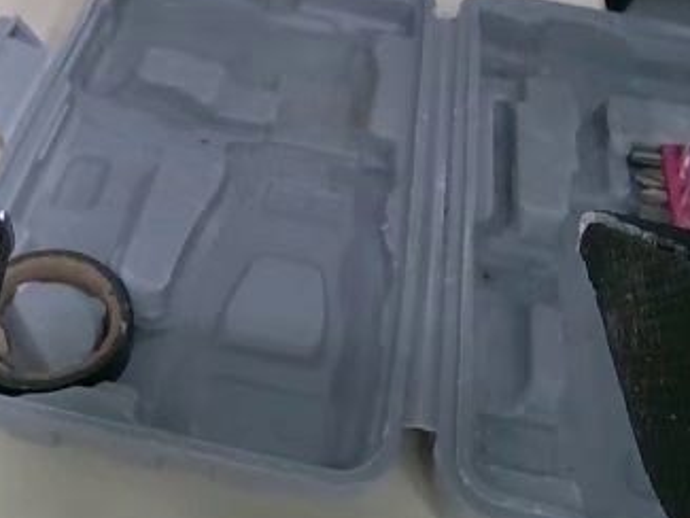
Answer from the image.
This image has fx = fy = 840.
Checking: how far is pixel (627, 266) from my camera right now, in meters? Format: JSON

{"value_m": 0.10}

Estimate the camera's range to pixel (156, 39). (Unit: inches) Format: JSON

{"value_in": 11}

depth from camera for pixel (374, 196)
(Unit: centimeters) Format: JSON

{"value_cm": 26}

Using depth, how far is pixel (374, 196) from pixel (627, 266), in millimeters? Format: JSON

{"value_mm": 161}

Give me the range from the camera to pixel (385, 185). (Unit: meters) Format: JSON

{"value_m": 0.26}

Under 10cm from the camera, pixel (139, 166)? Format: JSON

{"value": false}

